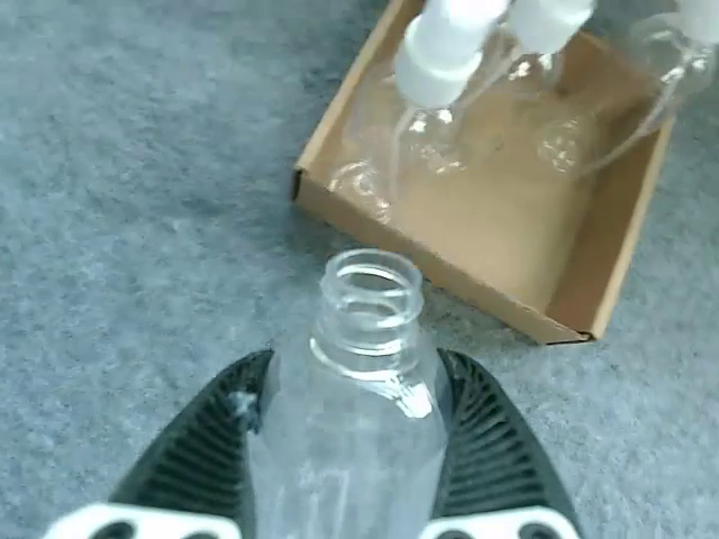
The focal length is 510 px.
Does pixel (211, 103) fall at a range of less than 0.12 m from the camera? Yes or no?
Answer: no
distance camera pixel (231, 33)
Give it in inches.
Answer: 10.6 in
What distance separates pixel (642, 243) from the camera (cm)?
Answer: 29.4 cm
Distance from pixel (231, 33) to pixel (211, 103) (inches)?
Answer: 1.7 in
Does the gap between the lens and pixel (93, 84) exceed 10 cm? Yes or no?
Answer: yes
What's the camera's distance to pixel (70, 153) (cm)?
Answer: 23.6 cm
